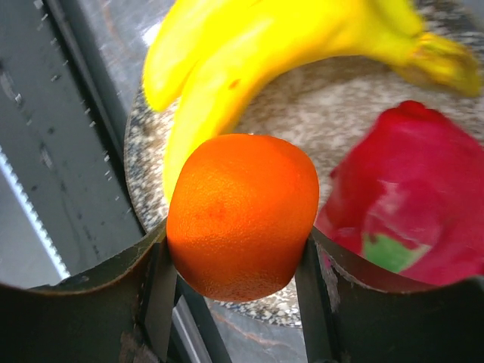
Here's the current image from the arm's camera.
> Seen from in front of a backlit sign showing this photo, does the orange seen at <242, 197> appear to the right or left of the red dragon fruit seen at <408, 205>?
Left
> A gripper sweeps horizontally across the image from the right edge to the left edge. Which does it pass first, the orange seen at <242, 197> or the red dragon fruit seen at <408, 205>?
The red dragon fruit
